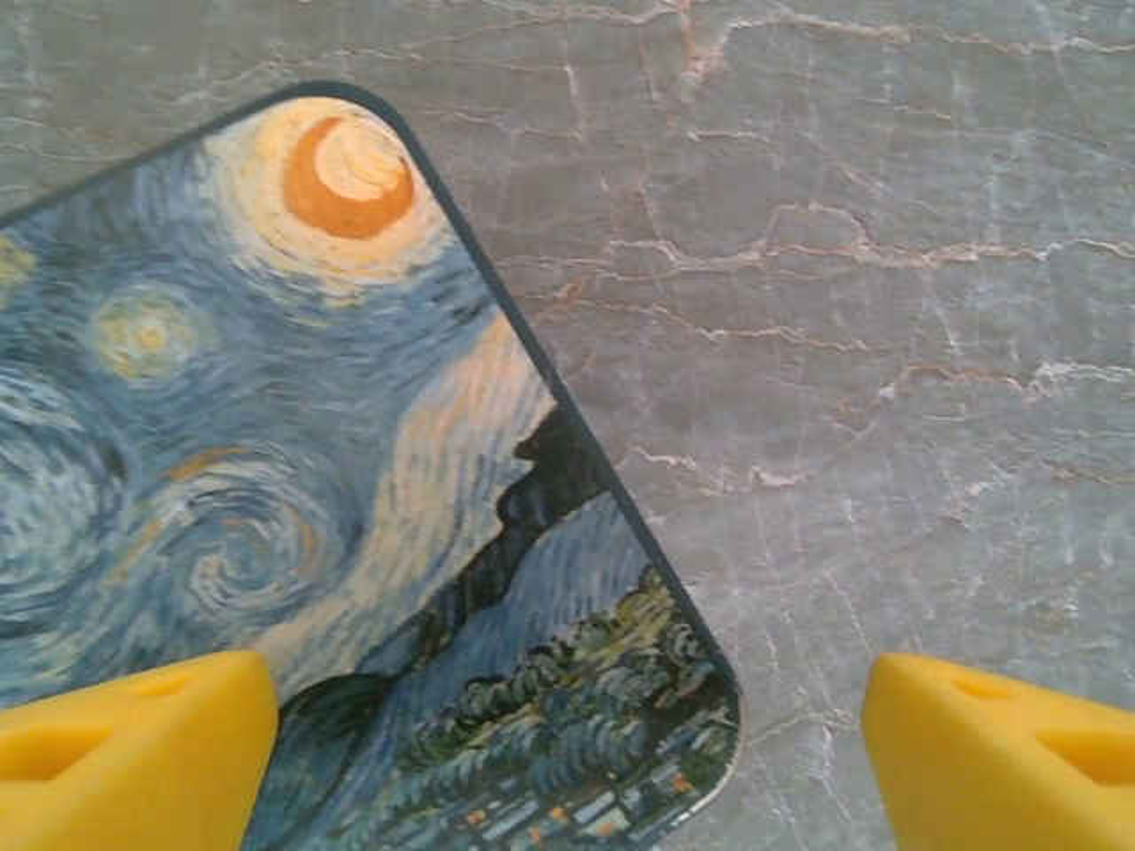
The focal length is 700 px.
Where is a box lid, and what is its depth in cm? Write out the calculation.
Position in the image: (266, 461)
Endpoints: (55, 694), (564, 391)
Size in pixels = √((564 - 55)² + (694 - 391)²) = 592 px
Actual size ≈ 8.2 cm
Distance from the camera = focal length × actual size / size in pixels = 700 × 8.2 / 592 = 9.7 cm
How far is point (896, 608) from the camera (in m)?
0.192
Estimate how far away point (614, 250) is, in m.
0.192
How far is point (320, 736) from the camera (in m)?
0.098
